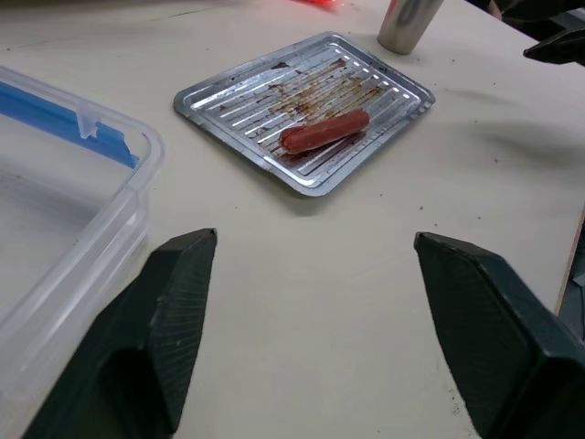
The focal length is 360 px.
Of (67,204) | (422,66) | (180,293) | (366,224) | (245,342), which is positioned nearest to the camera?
(180,293)

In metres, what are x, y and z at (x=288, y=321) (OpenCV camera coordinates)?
(0.000, 0.050, 0.179)

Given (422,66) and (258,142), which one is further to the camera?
(422,66)

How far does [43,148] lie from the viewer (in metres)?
0.210

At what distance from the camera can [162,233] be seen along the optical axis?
193 millimetres

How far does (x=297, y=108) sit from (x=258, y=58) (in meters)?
0.069

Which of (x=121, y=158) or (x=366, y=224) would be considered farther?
(x=366, y=224)

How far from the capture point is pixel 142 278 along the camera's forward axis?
0.070 metres

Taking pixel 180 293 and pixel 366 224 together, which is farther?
pixel 366 224

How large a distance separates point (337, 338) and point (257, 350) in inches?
1.62

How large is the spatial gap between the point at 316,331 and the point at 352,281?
3.8 centimetres

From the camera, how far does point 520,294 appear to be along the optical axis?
0.213ft

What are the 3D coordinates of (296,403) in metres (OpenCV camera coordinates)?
(0.003, 0.080, 0.156)

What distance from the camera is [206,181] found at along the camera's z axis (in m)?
0.224

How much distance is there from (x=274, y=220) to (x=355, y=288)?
0.062m

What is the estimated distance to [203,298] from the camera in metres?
0.090

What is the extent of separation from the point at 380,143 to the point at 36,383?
10.08 inches

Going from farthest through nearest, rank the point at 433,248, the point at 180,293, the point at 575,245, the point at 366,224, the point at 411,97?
the point at 411,97
the point at 575,245
the point at 366,224
the point at 433,248
the point at 180,293

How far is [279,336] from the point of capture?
0.570ft

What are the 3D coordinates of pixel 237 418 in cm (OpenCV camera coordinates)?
(-2.1, 8.2, 14.7)

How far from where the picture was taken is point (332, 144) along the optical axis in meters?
0.272

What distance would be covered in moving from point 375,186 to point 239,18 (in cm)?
24.4

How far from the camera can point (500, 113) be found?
38.5 cm
